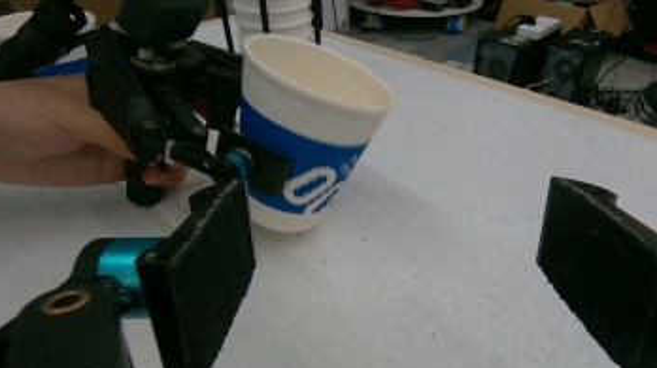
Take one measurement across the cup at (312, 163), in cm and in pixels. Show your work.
Actual size ≈ 10.8 cm
Opposite edges: (309, 227), (320, 48)
Size in pixels = √((320 − 309)² + (227 − 48)²) = 179 px
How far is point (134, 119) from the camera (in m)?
0.183
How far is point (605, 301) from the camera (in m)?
0.087
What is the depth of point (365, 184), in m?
0.314
